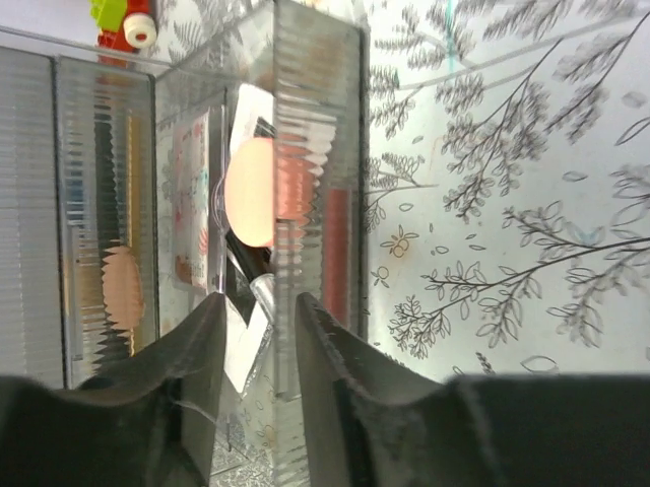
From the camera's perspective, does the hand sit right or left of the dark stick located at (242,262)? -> Right.
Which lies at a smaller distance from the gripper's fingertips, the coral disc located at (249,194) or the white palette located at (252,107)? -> The coral disc.
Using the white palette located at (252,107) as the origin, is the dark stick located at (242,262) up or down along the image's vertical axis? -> Down.
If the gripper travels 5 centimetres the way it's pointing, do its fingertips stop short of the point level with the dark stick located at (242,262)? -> Yes.
